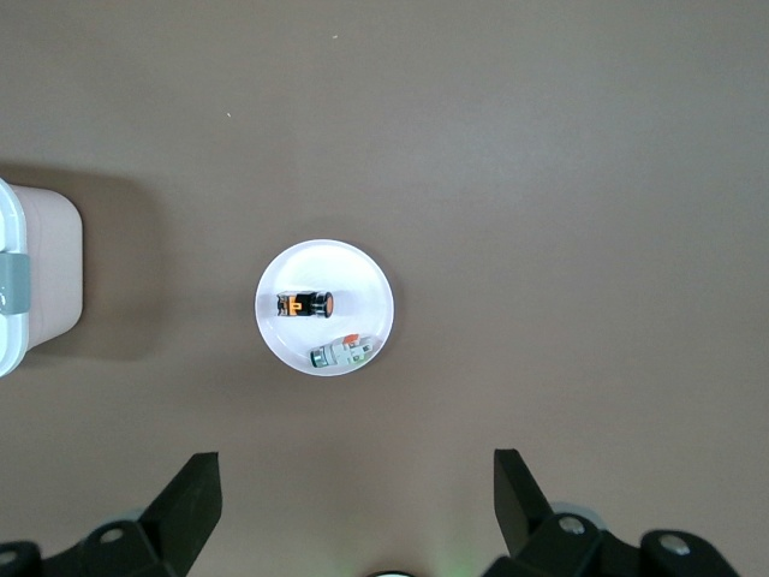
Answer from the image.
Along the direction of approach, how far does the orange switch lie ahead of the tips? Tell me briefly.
Roughly 43.1 cm.

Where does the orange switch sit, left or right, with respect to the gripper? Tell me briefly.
Going by the photo, left.

